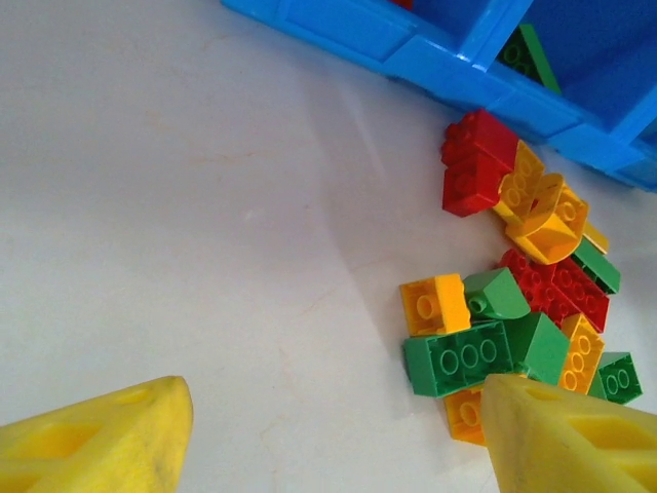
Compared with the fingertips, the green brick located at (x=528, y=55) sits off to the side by 15.6cm right.
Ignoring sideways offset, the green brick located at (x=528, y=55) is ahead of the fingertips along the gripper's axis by 28.8cm.
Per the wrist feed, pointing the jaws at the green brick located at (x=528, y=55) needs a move up.
